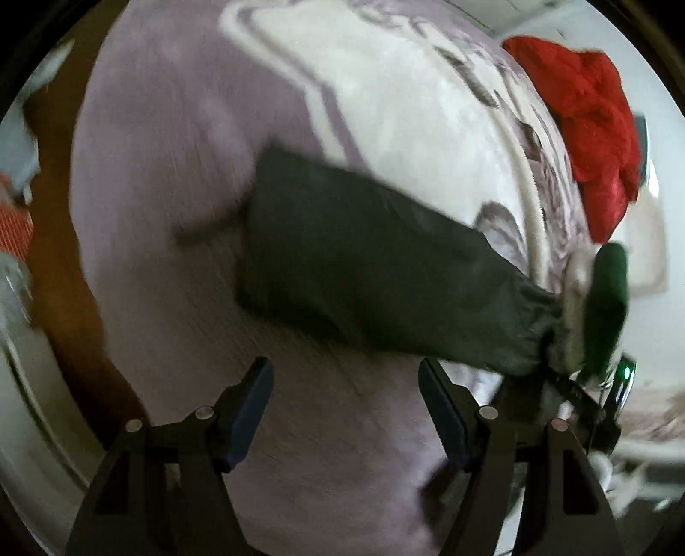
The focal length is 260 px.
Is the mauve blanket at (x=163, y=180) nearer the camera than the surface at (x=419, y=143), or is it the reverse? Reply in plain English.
The mauve blanket at (x=163, y=180) is closer to the camera.
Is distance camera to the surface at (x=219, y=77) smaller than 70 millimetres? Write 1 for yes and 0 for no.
0
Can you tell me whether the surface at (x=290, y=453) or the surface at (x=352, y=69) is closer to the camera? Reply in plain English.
I'd say the surface at (x=290, y=453).
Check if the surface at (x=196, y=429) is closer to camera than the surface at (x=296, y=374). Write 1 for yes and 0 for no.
1
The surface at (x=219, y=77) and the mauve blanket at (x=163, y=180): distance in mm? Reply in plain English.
About 89 millimetres, straight-line.
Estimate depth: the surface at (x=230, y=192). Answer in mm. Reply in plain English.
Close to 135 millimetres.
